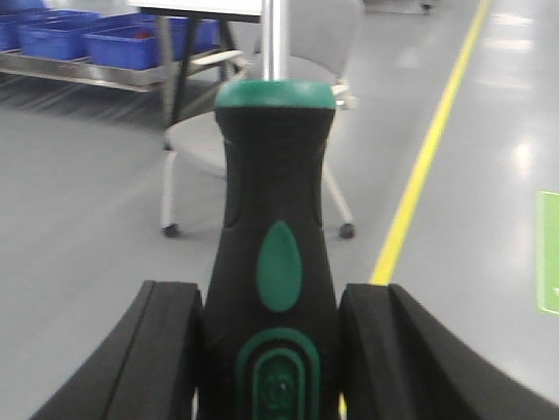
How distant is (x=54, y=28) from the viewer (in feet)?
9.465

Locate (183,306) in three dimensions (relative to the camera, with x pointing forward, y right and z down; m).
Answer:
(0.101, -0.019, 0.019)

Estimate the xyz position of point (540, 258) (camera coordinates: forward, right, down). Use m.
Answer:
(1.803, 0.908, 0.167)

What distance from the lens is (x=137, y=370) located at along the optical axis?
0.083 meters

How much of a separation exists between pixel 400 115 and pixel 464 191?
2.679ft

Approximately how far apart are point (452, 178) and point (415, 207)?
0.322 m

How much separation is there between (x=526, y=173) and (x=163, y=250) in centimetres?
162.2

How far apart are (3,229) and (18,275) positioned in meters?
0.328

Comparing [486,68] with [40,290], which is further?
[486,68]

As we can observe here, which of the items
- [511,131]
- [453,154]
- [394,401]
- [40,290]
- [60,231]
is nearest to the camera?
[394,401]

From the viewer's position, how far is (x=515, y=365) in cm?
143.1

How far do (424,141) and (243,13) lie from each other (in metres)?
1.158

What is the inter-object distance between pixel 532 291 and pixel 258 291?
178.6 cm

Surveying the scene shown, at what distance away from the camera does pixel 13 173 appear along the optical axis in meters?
2.354

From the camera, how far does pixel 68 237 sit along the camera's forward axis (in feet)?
6.352

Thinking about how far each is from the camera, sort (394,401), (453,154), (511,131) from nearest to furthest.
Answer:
(394,401), (453,154), (511,131)

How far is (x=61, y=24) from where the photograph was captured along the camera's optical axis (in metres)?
2.928

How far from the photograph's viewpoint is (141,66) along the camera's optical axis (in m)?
2.457

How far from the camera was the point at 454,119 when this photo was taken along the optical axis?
2.784 metres

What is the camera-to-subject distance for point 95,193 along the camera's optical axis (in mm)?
2198

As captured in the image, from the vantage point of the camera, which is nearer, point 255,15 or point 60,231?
point 255,15

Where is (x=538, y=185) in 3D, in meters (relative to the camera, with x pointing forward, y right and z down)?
(2.211, 1.118, -0.108)

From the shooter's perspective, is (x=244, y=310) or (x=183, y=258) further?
(x=183, y=258)
